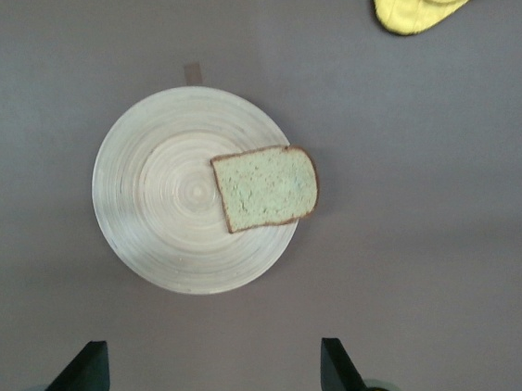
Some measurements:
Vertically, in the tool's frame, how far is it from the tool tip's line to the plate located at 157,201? up 4.2 centimetres
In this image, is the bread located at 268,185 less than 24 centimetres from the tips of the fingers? no
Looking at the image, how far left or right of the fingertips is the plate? left 11.5 centimetres
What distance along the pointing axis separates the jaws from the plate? approx. 38.6 centimetres
